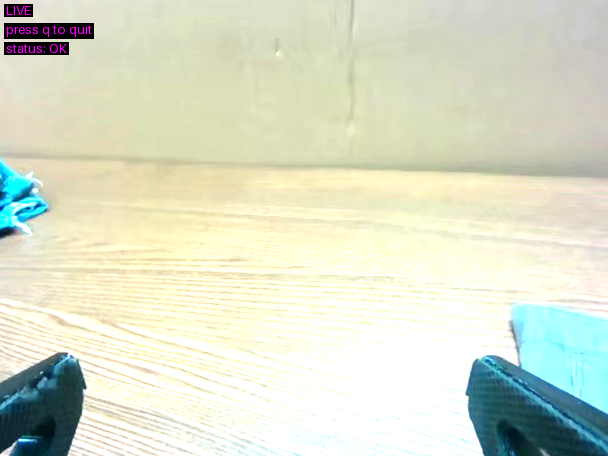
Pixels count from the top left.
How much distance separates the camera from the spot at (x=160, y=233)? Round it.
Approximately 51 cm.

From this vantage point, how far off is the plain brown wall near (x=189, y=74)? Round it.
Approximately 61 cm.

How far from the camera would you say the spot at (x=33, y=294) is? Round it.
Approximately 42 cm.

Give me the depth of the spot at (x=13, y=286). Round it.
Approximately 43 cm.

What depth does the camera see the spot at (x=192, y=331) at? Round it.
Approximately 36 cm.

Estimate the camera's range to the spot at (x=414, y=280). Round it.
Approximately 40 cm.

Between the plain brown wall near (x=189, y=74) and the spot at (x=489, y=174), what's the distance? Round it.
Approximately 46 cm.

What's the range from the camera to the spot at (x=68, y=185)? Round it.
Approximately 67 cm.

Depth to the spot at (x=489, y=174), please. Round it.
Approximately 58 cm.

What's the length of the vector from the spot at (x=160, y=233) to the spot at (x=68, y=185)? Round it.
Approximately 28 cm.

